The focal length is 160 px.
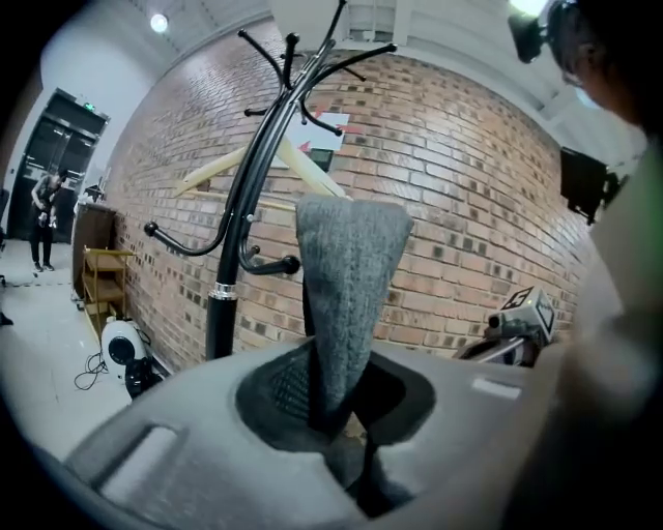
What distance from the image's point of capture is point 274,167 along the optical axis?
53.8cm

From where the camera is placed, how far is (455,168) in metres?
0.460

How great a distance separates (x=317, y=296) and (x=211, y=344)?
0.258m

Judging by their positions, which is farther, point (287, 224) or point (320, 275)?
point (287, 224)

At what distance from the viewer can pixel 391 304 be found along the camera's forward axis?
48.5 cm

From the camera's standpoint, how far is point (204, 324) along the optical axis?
0.572 meters

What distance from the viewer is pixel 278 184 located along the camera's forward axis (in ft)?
1.759

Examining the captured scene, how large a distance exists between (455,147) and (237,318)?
113.7 cm

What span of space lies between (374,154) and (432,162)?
0.745 ft

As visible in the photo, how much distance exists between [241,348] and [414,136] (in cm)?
111.5

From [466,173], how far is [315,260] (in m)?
0.751

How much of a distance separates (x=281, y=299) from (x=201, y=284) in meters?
0.406

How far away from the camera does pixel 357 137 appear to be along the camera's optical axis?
1.649 feet

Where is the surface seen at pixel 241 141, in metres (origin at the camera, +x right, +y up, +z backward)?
(-0.424, 0.579, -0.566)

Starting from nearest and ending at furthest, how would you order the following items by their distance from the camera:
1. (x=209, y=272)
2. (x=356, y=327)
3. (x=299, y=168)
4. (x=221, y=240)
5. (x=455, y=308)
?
(x=356, y=327) → (x=221, y=240) → (x=299, y=168) → (x=455, y=308) → (x=209, y=272)

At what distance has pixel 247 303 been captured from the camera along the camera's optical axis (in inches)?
21.45

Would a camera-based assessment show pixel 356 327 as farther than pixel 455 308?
No

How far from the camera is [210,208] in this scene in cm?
57.5

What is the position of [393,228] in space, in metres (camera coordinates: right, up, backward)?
(0.032, 0.019, -0.078)

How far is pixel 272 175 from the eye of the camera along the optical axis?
53.9cm

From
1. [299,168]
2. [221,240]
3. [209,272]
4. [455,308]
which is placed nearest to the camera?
[221,240]

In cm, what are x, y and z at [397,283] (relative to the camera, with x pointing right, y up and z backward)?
(21.3, -6.4, -48.4)

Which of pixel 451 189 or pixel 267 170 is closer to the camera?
pixel 267 170
